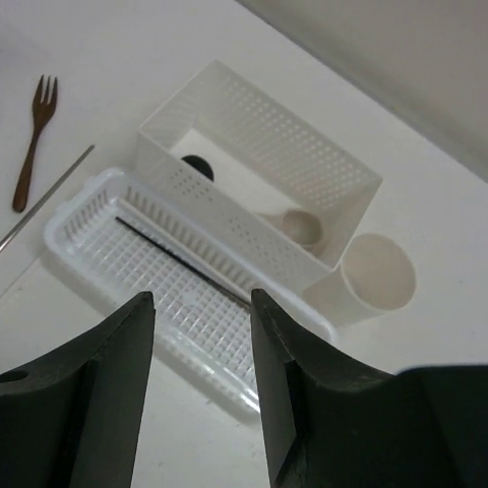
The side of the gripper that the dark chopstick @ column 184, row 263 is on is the left.
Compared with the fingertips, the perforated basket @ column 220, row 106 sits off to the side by 1 cm to the right.
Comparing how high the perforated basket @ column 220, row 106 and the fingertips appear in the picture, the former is higher.
